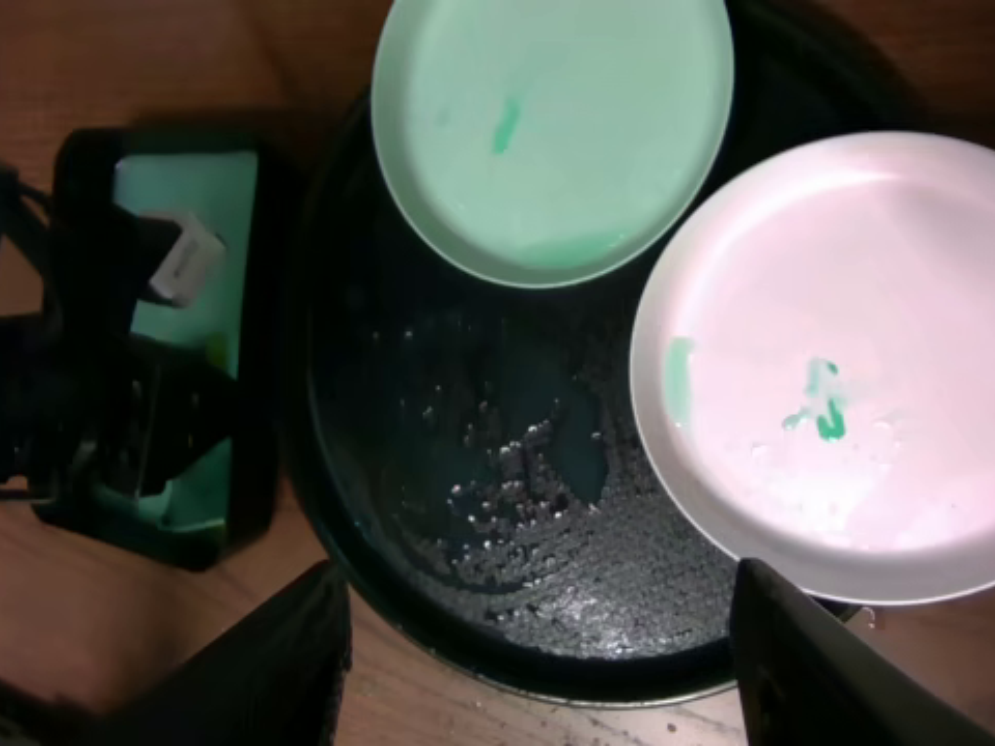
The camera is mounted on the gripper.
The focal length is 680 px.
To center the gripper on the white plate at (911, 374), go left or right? right
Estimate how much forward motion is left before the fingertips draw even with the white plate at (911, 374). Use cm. 17.8 centimetres
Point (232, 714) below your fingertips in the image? yes
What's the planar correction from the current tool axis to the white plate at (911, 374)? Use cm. right 15.4 centimetres and down 4.4 centimetres
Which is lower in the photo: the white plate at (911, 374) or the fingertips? the fingertips
